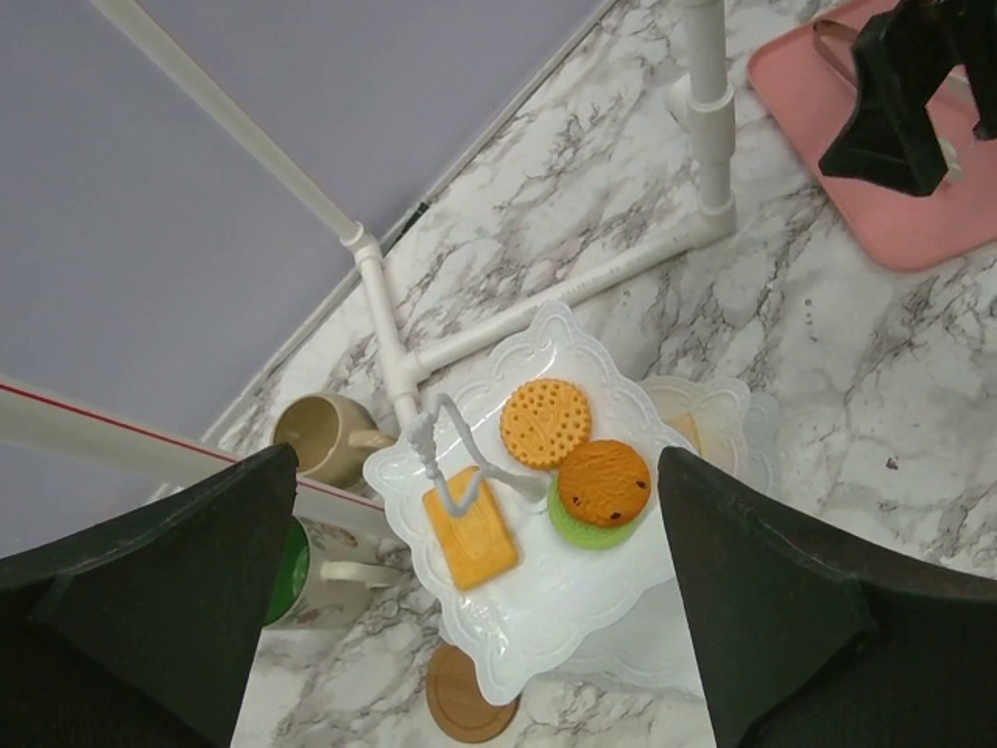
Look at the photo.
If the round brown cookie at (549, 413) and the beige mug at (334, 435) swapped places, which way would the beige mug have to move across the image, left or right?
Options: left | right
right
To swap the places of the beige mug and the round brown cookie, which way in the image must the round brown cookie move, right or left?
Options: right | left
left
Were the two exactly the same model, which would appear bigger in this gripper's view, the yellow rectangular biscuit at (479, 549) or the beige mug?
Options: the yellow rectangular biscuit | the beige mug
the yellow rectangular biscuit
